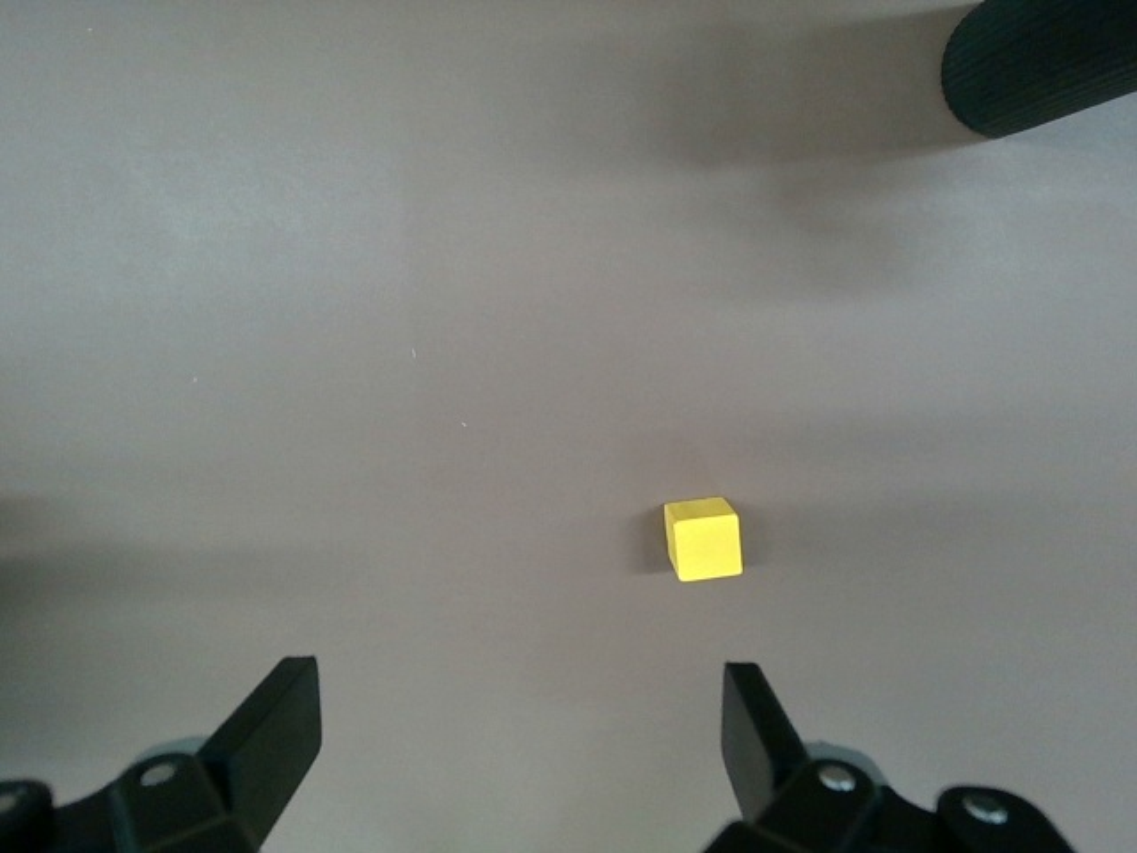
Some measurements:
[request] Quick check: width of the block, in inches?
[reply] Approximately 2.2in.
